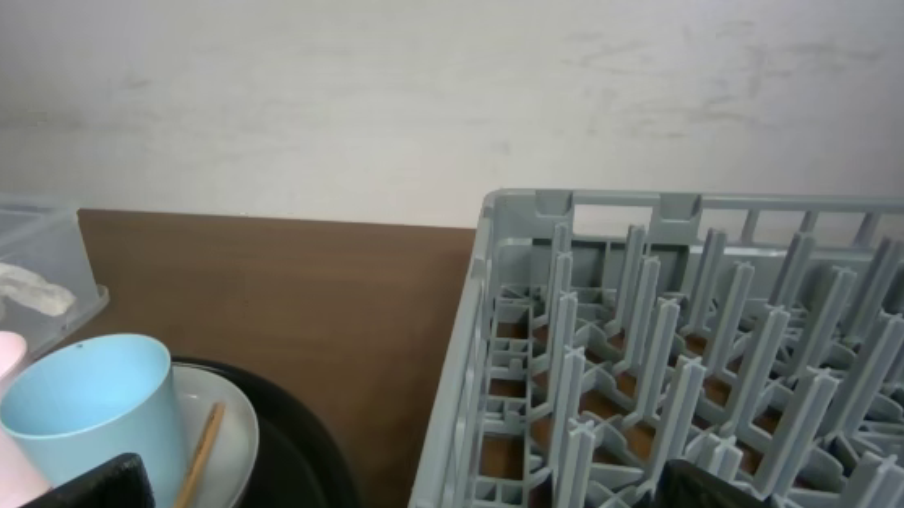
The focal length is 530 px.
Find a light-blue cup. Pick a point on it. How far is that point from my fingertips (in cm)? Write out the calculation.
Where the fingertips would meet: pixel (398, 484), depth ≈ 9.5 cm
Light-blue cup: pixel (88, 404), depth ≈ 27.9 cm
Ahead = object depth − fingertip depth = 27.9 − 9.5 = 18.4 cm
Right of the fingertips ≈ -16.6 cm
Down from the fingertips ≈ 2.6 cm
Distance = √(ahead² + right² + down²) = √(18.4² + (-16.6)² + 2.6²) = 24.9 cm
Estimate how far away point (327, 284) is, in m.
0.529
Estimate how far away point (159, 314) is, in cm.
49.4
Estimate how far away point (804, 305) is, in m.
0.386
